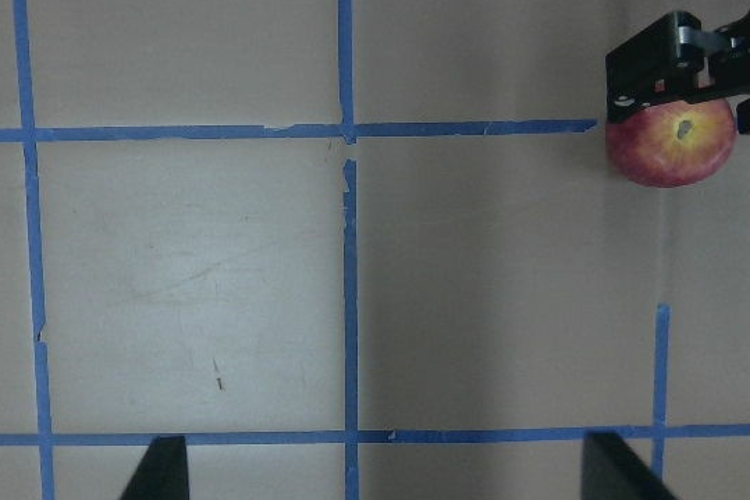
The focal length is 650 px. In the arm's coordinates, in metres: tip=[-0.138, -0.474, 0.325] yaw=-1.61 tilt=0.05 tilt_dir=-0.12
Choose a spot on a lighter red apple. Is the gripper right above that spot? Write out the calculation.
Lighter red apple: at (671, 144)
Going straight down, the gripper lands at: (348, 265)
Offset right in the picture ≈ 0.209 m
Offset up in the picture ≈ 0.084 m
Picture right, in the arm's axes = (cos(yaw), sin(yaw)) = (cos(-1.61), sin(-1.61)) = (-0.039, -0.999)
Picture up, in the arm's axes = (-sin(yaw), cos(yaw)) = (0.999, -0.039)
Move = offset right × picture right + offset up × picture up = 0.209 × (-0.039, -0.999) + 0.084 × (0.999, -0.039) = (0.076, -0.212) m
Target = tip + move = (-0.138, -0.474) + (0.076, -0.212) = (-0.062, -0.686) m
Distance to move = √(0.076² + (-0.212)²) = 0.225 m
Lined up (within 0.02 m)? 0.225 ≥ 0.02, so no
